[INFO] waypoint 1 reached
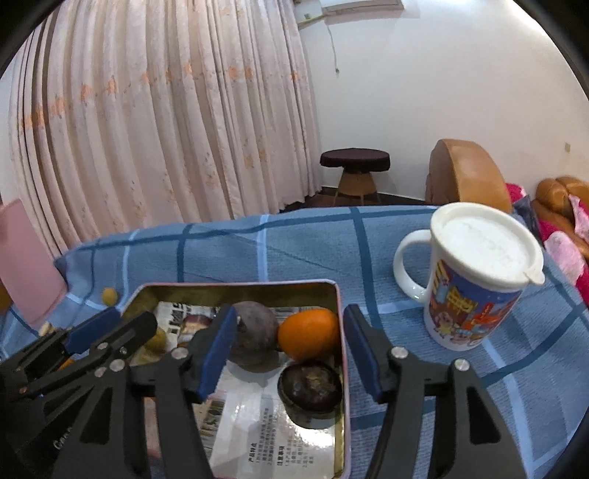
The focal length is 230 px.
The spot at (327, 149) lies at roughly 7.5 ft from the camera.
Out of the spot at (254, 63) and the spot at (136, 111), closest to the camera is the spot at (136, 111).
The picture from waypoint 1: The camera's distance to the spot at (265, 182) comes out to 5.8 ft.
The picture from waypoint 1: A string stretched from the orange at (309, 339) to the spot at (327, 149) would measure 8.2 ft.
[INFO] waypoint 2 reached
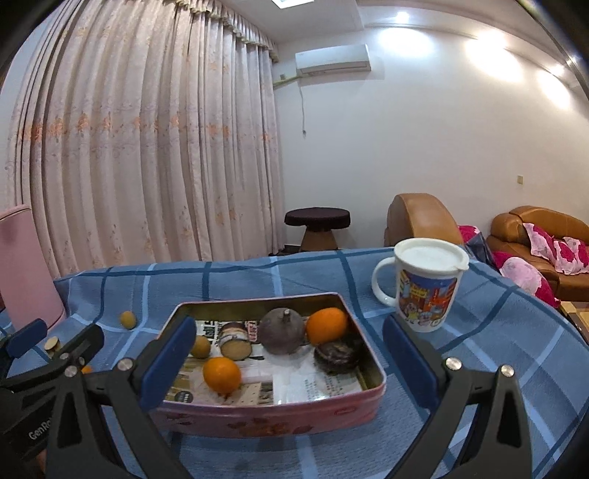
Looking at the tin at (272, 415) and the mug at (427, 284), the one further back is the mug.
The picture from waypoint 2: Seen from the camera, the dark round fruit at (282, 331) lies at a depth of 0.7 ft.
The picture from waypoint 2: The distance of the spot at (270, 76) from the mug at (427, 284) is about 8.8 ft.
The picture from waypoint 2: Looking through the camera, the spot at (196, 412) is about 0.4 ft away.
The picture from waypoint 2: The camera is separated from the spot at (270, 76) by 6.4 ft.
